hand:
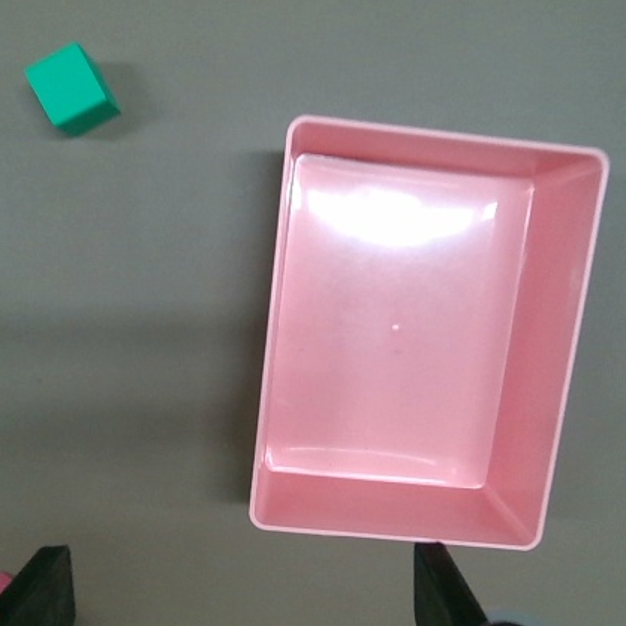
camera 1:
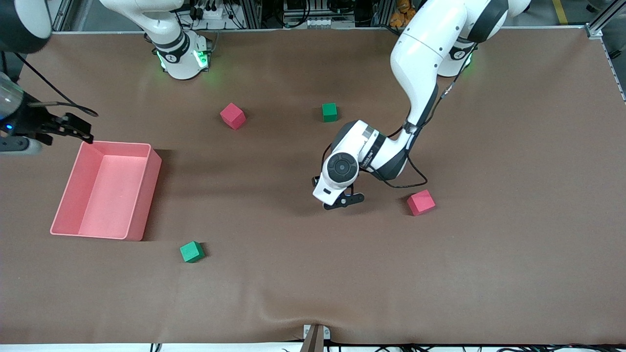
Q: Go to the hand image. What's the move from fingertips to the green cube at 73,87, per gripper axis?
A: 15.1 cm to the left, 22.5 cm up, 32.3 cm forward
